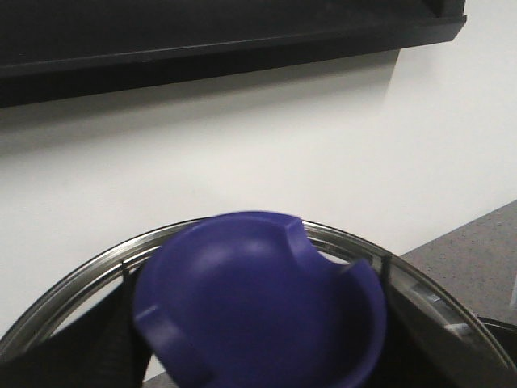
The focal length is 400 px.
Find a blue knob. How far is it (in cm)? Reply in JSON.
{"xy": [241, 306], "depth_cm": 10.7}
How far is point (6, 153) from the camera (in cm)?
28.2
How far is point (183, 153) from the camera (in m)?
0.352
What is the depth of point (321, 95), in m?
0.410
